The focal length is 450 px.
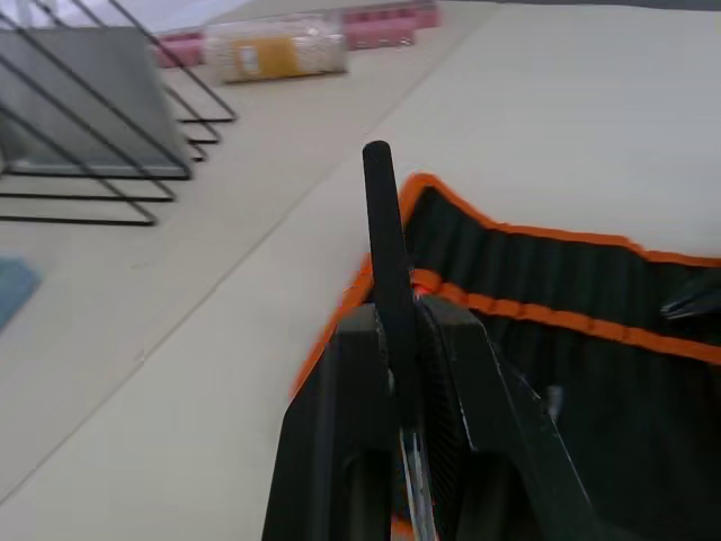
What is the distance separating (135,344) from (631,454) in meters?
0.23

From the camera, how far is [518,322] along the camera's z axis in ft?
0.67

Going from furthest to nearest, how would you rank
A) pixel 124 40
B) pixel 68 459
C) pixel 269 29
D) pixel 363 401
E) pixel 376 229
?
pixel 269 29
pixel 124 40
pixel 68 459
pixel 376 229
pixel 363 401

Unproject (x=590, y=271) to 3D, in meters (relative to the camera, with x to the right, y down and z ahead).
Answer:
(0.117, 0.001, 0.220)

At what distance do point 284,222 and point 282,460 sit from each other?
23.5 centimetres

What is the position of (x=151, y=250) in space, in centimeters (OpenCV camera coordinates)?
(-13.3, -1.1, 28.2)

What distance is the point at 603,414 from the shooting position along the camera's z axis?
0.17 m

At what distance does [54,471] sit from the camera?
18.6 cm

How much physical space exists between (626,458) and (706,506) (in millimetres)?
26

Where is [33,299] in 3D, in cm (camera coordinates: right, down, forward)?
(-19.6, 1.9, 26.3)

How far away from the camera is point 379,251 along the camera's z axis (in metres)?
0.10

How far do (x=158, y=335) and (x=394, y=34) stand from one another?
41.7cm

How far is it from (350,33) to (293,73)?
97 mm

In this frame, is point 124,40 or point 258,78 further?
point 258,78

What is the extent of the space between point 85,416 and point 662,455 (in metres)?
0.24

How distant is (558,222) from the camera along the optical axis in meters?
0.25

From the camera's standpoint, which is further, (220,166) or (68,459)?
(220,166)

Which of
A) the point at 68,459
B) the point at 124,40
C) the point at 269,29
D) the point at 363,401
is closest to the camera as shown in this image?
the point at 363,401

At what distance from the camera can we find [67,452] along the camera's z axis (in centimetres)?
19.2

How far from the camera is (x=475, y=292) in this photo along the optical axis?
0.22m

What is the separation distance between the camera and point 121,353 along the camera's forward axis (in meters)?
0.23

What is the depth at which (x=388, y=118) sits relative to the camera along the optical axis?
0.37 metres
